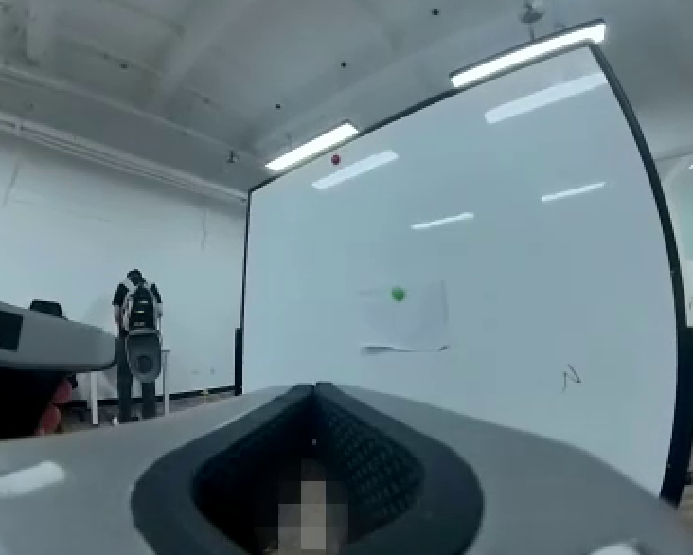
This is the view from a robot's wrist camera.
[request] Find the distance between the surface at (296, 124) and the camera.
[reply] 341cm
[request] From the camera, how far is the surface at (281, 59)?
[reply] 239cm
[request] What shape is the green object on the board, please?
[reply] The green object is round.
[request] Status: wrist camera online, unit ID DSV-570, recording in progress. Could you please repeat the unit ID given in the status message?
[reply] DSV-570
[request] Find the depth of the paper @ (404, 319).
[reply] 63cm
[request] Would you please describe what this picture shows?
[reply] The picture shows a room with a large whiteboard that has a sheet of paper on it, a person with a backpack standing with their back to the camera on the left, and a grey device in the foreground.
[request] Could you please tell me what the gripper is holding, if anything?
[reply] The gripper isn't clearly holding anything that can be made out.
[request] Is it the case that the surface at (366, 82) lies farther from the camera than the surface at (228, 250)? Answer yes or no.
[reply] no
